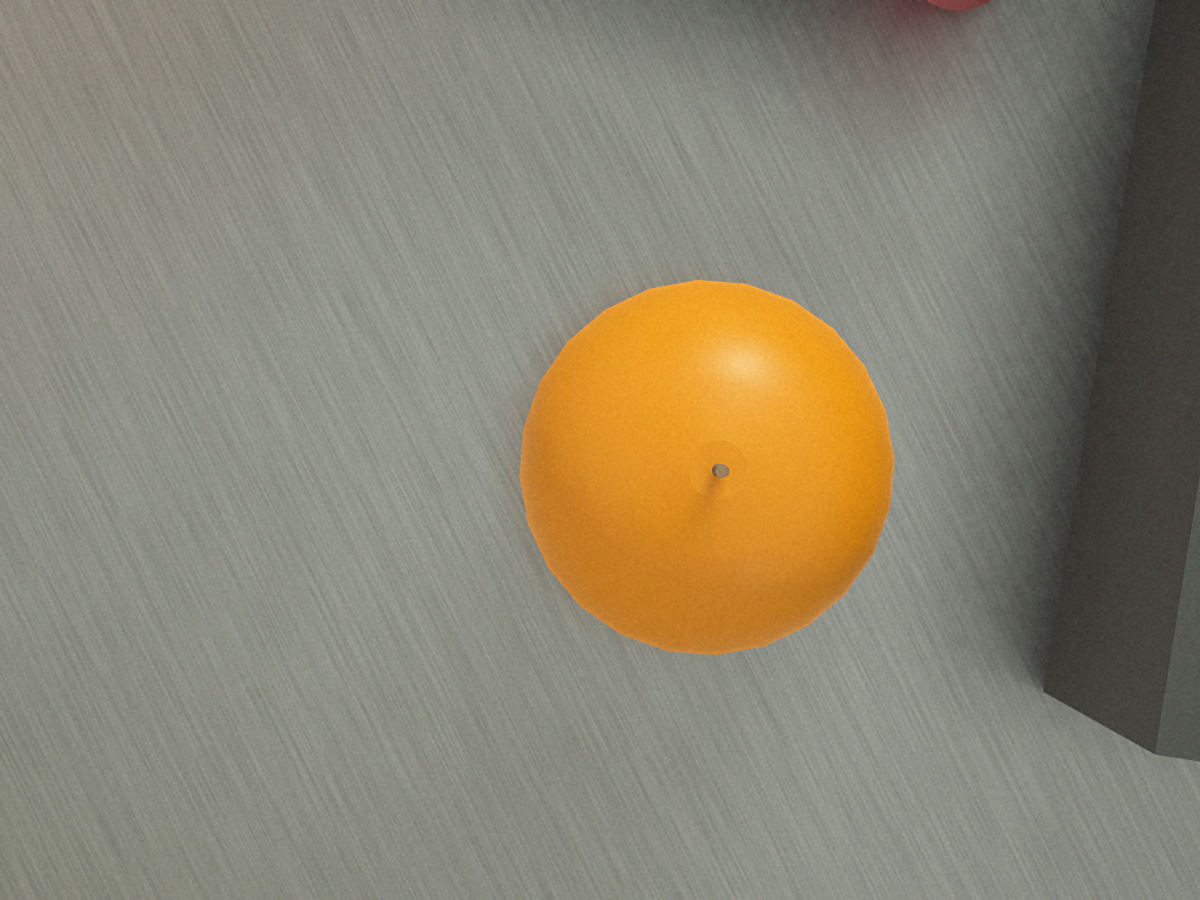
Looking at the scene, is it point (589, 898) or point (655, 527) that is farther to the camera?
point (589, 898)

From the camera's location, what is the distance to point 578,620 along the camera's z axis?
37.3 centimetres

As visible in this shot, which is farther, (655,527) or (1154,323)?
(1154,323)

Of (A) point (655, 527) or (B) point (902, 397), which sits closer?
(A) point (655, 527)

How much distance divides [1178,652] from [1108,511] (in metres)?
0.055

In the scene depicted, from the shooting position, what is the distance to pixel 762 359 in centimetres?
30.6

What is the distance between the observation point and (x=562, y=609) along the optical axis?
0.373 metres

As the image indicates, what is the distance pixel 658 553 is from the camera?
11.97 inches

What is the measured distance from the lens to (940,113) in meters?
0.373

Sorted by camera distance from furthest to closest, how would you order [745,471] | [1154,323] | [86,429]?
[86,429] > [1154,323] > [745,471]

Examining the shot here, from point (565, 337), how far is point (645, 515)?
0.270 feet

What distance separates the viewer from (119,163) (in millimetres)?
373

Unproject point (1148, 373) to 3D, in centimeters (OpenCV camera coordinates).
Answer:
(11.7, -1.6, 33.6)

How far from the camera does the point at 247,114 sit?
0.373 meters

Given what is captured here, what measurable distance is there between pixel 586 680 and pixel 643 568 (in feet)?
0.246

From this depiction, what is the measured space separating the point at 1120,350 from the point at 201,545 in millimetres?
217

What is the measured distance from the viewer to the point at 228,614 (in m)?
0.373

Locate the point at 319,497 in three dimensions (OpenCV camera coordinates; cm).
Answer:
(-6.6, 1.1, 37.3)

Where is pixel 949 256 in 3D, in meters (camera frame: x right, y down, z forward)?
(0.083, -0.046, 0.373)

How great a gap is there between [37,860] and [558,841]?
123 mm

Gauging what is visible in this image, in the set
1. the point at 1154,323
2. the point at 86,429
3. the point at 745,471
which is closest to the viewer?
the point at 745,471

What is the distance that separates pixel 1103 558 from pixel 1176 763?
0.208ft

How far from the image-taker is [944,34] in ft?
1.222
